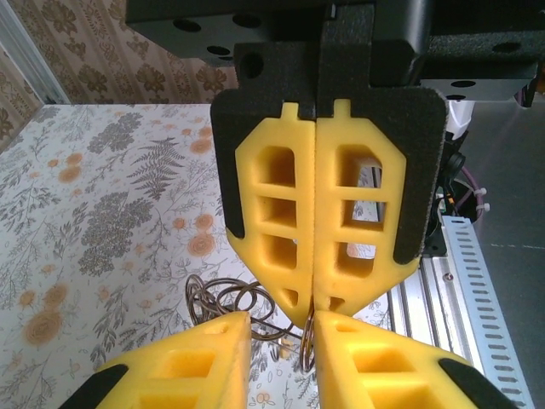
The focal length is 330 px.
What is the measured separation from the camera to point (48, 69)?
748mm

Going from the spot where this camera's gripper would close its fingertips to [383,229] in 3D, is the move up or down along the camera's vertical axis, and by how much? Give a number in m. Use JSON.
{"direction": "up", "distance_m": 0.029}

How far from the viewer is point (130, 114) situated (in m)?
0.698

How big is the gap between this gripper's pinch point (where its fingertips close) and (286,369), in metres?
0.314

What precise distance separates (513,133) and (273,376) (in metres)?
0.578

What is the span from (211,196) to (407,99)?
1.614 ft

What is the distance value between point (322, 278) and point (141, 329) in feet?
1.279

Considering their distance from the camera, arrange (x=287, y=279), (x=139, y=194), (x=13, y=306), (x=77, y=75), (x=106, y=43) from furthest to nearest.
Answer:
(x=77, y=75) > (x=106, y=43) > (x=139, y=194) > (x=13, y=306) > (x=287, y=279)

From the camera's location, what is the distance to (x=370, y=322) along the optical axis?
0.398 meters

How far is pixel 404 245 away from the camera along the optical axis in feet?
0.251

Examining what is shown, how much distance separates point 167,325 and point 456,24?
1.383ft

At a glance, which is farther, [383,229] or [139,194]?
[139,194]

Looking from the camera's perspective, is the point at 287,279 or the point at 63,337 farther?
the point at 63,337

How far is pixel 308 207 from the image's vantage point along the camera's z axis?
81 millimetres

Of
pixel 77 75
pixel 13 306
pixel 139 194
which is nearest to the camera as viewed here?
pixel 13 306

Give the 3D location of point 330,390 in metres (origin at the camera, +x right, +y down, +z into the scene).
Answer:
(0.012, 0.039, 0.069)

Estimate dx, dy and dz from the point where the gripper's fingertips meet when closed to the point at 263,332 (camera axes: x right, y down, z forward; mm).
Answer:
(-16, 119, 304)

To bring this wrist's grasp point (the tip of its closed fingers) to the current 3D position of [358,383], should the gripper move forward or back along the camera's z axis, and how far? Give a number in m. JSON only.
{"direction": "back", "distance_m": 0.036}

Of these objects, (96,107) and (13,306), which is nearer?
(13,306)

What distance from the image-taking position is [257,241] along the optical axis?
0.300 ft

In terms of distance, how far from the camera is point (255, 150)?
0.264ft

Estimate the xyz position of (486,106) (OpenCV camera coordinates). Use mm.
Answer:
(412, -191, 640)

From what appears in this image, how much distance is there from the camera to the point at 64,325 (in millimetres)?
417

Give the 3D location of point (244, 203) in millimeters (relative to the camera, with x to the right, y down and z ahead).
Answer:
(-8, 0, 88)

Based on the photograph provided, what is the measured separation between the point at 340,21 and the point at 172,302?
1.391 feet

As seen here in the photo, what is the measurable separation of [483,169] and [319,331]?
0.571m

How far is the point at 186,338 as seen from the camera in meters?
0.074
